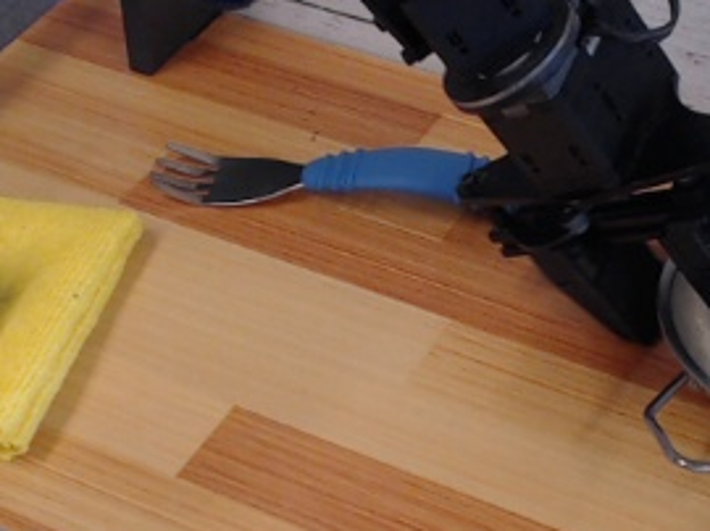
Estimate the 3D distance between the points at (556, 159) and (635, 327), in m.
0.078
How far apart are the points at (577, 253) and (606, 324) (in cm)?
2.8
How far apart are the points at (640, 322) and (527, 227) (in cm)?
5.1
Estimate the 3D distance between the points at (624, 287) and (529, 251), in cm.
3.7
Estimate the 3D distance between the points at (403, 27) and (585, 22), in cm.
4.8
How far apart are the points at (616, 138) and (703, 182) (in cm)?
2.6
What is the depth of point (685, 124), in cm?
42.9
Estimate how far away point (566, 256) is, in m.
0.463
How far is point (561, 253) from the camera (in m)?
0.461
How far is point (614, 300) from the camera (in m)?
0.480
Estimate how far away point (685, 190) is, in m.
0.430
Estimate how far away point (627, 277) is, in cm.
48.6
